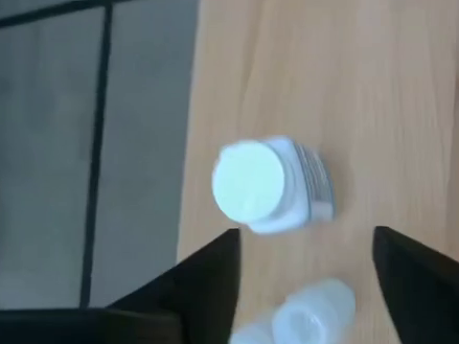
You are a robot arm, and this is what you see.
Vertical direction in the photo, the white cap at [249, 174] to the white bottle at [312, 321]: down.
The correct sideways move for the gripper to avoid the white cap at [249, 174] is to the right.
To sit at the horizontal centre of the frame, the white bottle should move left.
